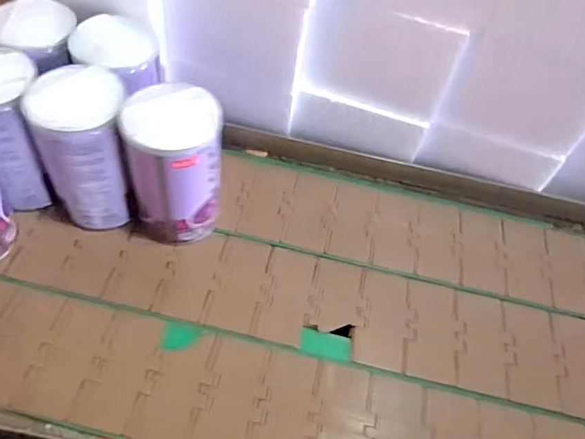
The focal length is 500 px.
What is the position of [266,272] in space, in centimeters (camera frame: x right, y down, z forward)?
(-2.1, 4.2, 40.1)

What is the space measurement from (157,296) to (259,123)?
0.627ft

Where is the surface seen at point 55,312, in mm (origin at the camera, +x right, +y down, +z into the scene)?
(-169, 66, 357)

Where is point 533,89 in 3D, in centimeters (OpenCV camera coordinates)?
(18.0, -9.7, 37.9)

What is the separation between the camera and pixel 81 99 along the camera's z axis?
33.1 cm

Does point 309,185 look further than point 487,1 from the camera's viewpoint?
Yes

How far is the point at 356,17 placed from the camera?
1.225 feet

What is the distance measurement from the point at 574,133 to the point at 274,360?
29.2 centimetres

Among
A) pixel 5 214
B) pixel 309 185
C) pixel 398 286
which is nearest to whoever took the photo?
pixel 5 214

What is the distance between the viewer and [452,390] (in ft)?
1.178

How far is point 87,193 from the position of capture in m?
0.363

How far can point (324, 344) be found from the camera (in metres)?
0.369

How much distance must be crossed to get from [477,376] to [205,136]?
0.852 feet

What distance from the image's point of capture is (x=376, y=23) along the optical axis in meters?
0.372

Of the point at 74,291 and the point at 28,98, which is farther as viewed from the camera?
the point at 74,291

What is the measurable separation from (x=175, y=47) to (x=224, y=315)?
9.10 inches

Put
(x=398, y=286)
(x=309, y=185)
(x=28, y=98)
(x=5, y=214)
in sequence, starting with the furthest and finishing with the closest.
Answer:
(x=309, y=185) → (x=398, y=286) → (x=5, y=214) → (x=28, y=98)

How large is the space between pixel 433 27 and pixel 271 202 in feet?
0.623

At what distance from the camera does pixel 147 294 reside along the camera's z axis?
37.7 cm

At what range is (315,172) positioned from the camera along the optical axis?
46.9 centimetres

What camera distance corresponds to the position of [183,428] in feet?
1.057

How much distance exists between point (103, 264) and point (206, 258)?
0.079 metres

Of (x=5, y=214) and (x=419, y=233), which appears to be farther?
(x=419, y=233)
